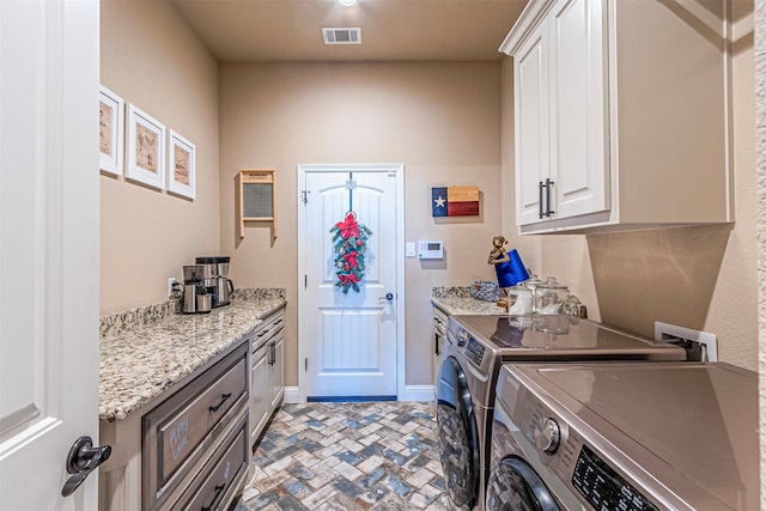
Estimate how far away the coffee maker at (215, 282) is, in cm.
243.6
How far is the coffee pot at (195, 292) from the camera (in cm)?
220.9
